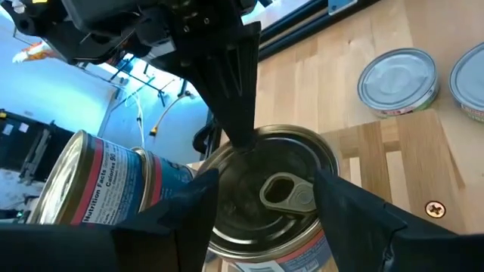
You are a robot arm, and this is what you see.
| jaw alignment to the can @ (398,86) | 18cm right / 1cm up |
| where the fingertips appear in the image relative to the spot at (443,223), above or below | above |
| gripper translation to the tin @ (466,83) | 22cm right / 2cm up / 15cm forward |
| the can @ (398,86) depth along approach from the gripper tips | 20cm |
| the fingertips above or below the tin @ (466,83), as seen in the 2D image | below |
